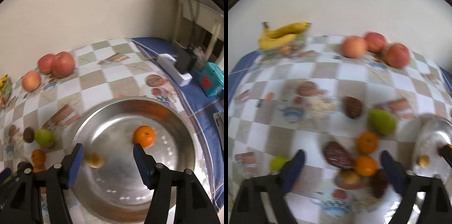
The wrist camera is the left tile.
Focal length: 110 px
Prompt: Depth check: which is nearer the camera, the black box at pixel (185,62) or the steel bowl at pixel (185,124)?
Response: The steel bowl is closer to the camera.

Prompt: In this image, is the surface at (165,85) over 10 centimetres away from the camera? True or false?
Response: True.

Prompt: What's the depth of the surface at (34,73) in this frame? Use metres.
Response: Maybe 0.256 metres.

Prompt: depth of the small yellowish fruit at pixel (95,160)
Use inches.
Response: Roughly 6.4 inches from the viewpoint.

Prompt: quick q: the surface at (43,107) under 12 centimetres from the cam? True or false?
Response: False.

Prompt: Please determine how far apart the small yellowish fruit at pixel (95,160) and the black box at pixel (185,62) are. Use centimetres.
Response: ~30.0 centimetres

